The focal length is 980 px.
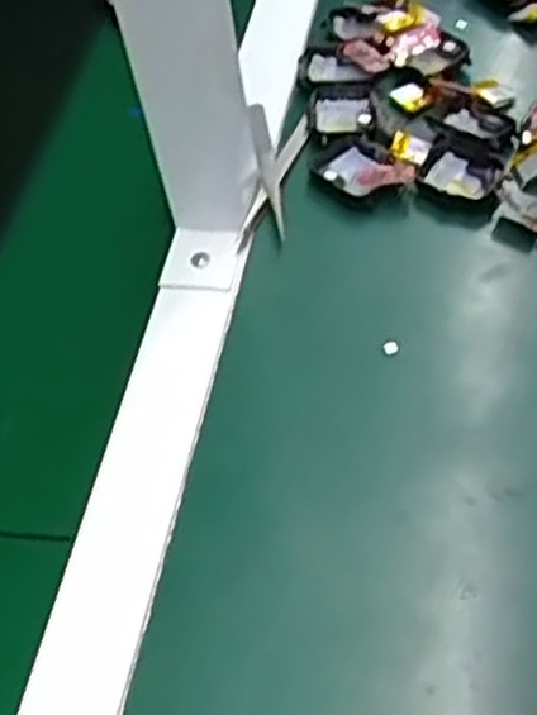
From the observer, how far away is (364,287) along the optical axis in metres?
0.496

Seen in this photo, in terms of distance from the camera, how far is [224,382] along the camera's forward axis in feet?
1.538

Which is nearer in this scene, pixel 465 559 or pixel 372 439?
pixel 465 559

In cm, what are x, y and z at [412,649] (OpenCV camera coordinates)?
(5.7, 11.6, 37.6)

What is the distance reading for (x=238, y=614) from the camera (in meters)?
0.393

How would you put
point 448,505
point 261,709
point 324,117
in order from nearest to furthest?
point 261,709, point 448,505, point 324,117

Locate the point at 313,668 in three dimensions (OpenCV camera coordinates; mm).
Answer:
(17, 123, 374)

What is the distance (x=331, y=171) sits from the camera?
0.539m

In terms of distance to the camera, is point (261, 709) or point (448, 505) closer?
point (261, 709)

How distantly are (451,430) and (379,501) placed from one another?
0.160 feet

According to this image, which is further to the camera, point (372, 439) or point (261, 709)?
point (372, 439)

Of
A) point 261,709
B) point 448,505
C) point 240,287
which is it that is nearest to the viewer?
point 261,709

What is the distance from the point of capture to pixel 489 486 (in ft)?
1.366

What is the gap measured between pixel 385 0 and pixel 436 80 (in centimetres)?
7.7

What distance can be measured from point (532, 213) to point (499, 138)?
0.190 feet

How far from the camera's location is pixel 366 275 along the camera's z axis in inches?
19.72

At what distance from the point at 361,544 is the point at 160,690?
0.102 metres

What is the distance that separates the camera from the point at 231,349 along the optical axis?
1.582 ft

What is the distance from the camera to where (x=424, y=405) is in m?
0.450

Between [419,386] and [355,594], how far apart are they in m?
0.110

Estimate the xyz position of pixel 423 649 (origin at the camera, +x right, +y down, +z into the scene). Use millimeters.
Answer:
(62, 116, 375)

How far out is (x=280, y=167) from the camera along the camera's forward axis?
0.547 m

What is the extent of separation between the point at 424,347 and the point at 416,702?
17.5 cm
